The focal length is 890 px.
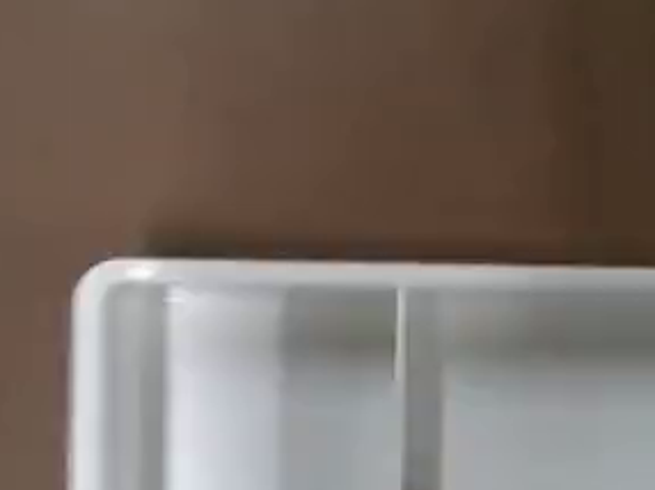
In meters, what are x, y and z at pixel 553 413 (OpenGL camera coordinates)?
(0.069, -0.052, -0.264)

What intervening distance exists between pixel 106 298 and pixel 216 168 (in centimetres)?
5.7

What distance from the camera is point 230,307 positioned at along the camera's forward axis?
275 millimetres

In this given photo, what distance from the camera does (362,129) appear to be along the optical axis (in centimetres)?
28.0

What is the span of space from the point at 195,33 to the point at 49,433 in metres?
0.131

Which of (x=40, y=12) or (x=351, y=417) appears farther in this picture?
(x=40, y=12)

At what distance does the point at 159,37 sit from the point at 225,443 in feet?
0.417

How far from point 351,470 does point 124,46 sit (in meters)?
0.149

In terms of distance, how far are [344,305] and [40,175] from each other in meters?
0.102

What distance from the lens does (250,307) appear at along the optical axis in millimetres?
274

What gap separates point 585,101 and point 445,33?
0.049 m

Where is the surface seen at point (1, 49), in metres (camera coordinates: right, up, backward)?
(-0.100, 0.060, -0.292)

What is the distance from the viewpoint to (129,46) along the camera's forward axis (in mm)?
289

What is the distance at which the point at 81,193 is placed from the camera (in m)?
0.285

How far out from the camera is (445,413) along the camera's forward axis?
26.6 cm

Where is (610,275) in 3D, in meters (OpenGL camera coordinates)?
(0.078, -0.009, -0.240)

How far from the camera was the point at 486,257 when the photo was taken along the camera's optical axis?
0.895ft

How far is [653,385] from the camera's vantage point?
263mm

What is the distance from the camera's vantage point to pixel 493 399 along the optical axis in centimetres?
26.6
